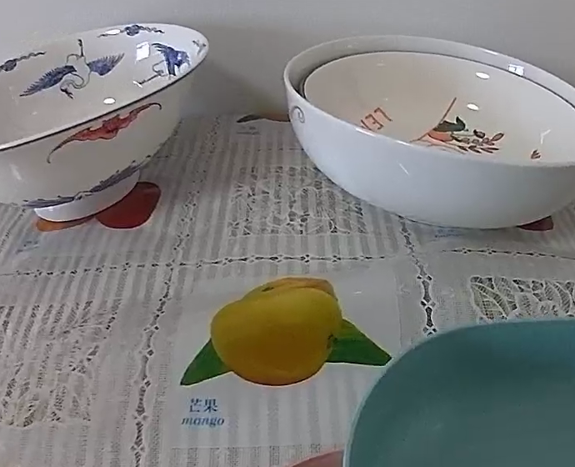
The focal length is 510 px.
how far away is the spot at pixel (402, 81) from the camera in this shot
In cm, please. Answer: Approximately 36.0 centimeters.
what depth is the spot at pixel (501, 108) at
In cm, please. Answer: Approximately 34.3 centimeters.
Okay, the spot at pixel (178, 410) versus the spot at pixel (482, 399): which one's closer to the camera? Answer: The spot at pixel (482, 399).
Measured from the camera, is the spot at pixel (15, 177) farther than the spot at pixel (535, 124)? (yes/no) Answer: No.
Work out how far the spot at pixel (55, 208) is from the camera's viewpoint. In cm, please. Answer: Approximately 29.9 centimeters.
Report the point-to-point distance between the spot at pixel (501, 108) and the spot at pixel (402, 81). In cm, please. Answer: Approximately 7.3 centimeters.
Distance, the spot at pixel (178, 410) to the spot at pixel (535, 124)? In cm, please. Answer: Approximately 28.8 centimeters.
